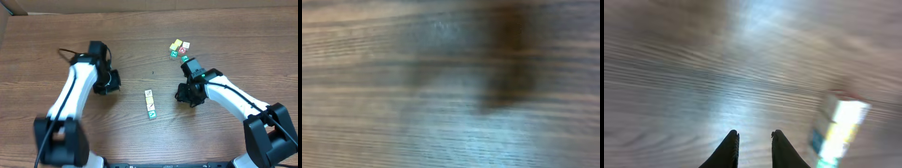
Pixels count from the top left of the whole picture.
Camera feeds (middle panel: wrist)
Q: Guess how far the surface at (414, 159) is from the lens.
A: approx. 5.3 in
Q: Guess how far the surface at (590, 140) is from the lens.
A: approx. 4.5 in
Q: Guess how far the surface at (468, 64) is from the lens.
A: approx. 4.3 in
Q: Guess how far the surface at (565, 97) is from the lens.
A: approx. 4.3 in
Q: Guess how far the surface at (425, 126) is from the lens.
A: approx. 4.9 in
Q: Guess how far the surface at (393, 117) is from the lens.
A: approx. 4.9 in
